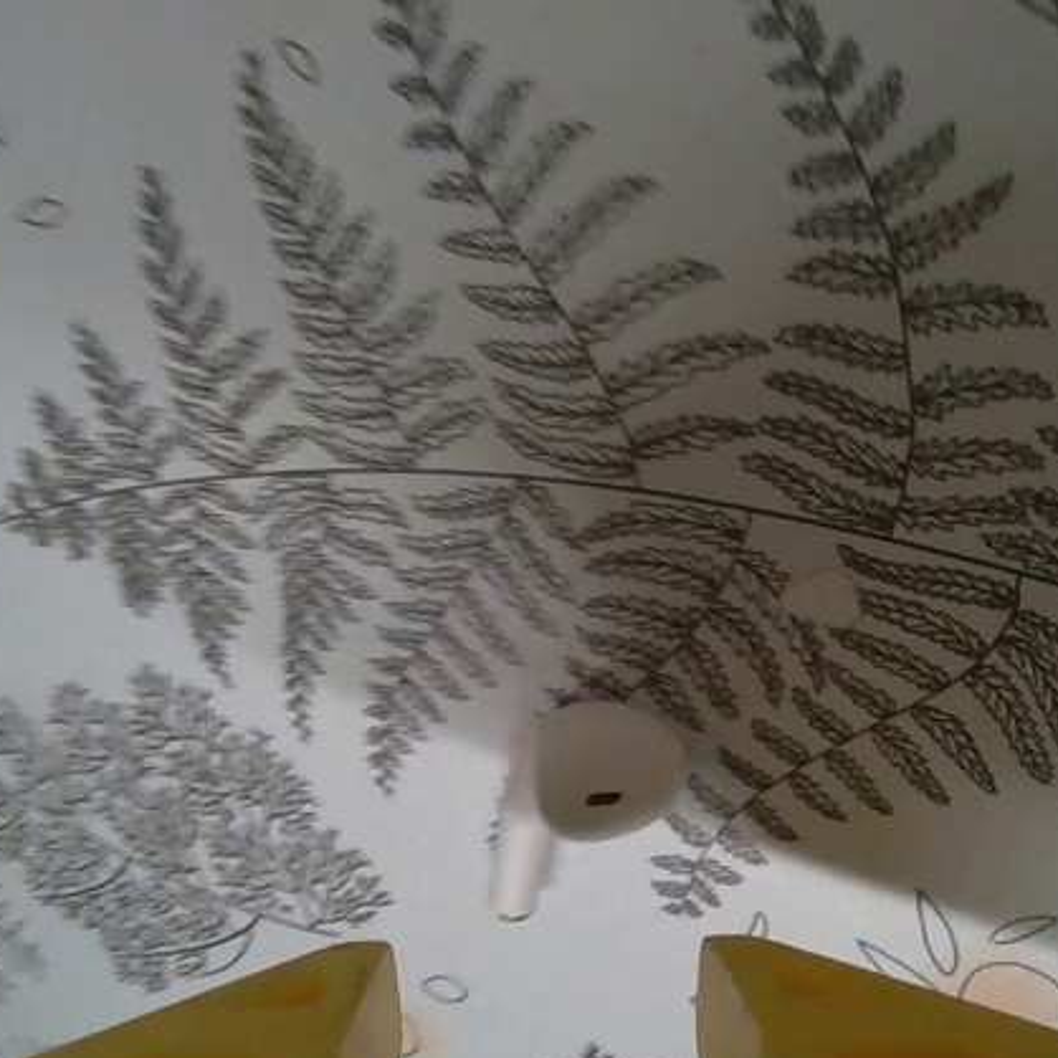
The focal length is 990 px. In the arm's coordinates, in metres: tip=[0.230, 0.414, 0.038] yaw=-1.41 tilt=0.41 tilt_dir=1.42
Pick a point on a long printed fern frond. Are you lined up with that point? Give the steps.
Long printed fern frond: pixel (553, 487)
Going straight down, the gripper lands at: (626, 850)
Gap right in the picture: about -0.008 m
Gap up in the picture: about 0.043 m
Picture right, in the arm's axes = (cos(yaw), sin(yaw)) = (cos(-1.41), sin(-1.41)) = (0.160, -0.987)
Picture up, in the arm's axes = (-sin(yaw), cos(yaw)) = (0.987, 0.160)
Move = gap right * picture right + gap up * picture up = -0.008 * (0.160, -0.987) + 0.043 * (0.987, 0.160) = (0.041, 0.015) m
Target = tip + move = (0.230, 0.414) + (0.041, 0.015) = (0.271, 0.429) m
Distance to move = sqrt(0.041^2 + 0.015^2) = 0.044 m
Lined up (within 0.02 m)? 0.044 >= 0.02, so no
